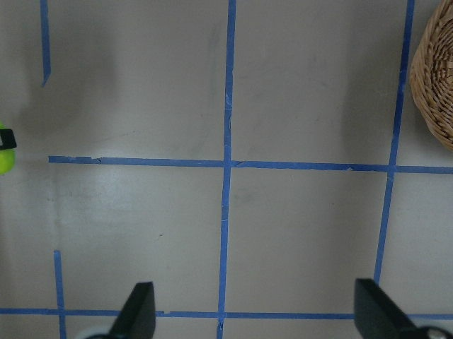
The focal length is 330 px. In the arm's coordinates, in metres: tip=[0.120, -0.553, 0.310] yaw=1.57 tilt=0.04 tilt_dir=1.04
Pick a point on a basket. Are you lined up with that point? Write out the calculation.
Basket: at (439, 26)
Going straight down, the gripper lands at: (231, 184)
Gap right in the picture ≈ 0.237 m
Gap up in the picture ≈ 0.189 m
Picture right, in the arm's axes = (cos(yaw), sin(yaw)) = (cos(1.57), sin(1.57)) = (0.001, 1.000)
Picture up, in the arm's axes = (-sin(yaw), cos(yaw)) = (-1.000, 0.001)
Move = gap right × picture right + gap up × picture up = 0.237 × (0.001, 1.000) + 0.189 × (-1.000, 0.001) = (-0.189, 0.237) m
Target = tip + move = (0.120, -0.553) + (-0.189, 0.237) = (-0.069, -0.316) m
Length of the move = √((-0.189)² + 0.237²) = 0.303 m
Lined up (within 0.02 m)? 0.303 ≥ 0.02, so no
